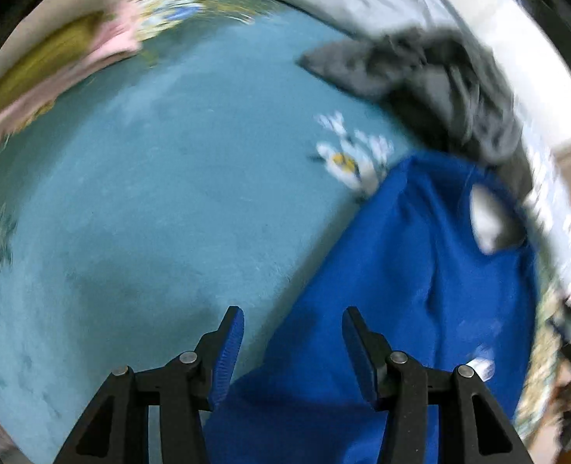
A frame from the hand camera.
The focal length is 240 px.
<question>Estimate how far from the lens the spot at x=278, y=364 is. [millimetres] Roughly is fine. Reply in plain English.</question>
<answer>The spot at x=278, y=364 sits about 135 mm away.</answer>
<question>is the spot at x=94, y=177 closer than 330 mm to the camera
Reply YES or NO.</question>
<answer>YES</answer>
<question>Could you estimate how far the spot at x=179, y=92 is from the camera? [millimetres] Roughly is fine. Reply in plain English.</question>
<answer>That's 193 mm.</answer>
<question>How far back from the spot at x=142, y=292 is the spot at x=394, y=93 along the optical axis? [millimetres] Roughly is fine. Reply in plain English.</question>
<answer>90 mm.</answer>
<question>Please report the distance between the lens and the spot at x=352, y=216. [millimetres] Roughly is fine. Reply in plain English.</question>
<answer>Depth: 199 mm.</answer>
<question>distance from camera to the spot at x=179, y=166? [millimetres] Roughly is fine. Reply in plain English.</question>
<answer>175 mm from the camera.</answer>
